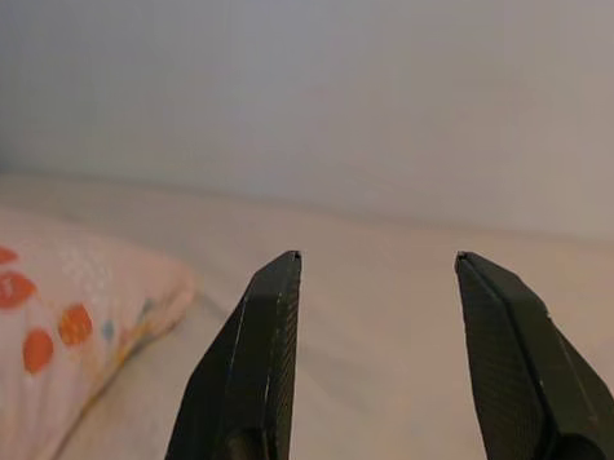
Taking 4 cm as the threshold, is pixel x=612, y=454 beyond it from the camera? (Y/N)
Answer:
Y
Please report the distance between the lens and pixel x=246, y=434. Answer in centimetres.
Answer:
Roughly 6.7 cm from the viewpoint.
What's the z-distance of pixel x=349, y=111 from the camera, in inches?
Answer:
That's 34.0 in.
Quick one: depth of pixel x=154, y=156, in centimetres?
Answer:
I'd say 91.1 cm.
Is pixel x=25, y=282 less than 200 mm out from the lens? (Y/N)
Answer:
N
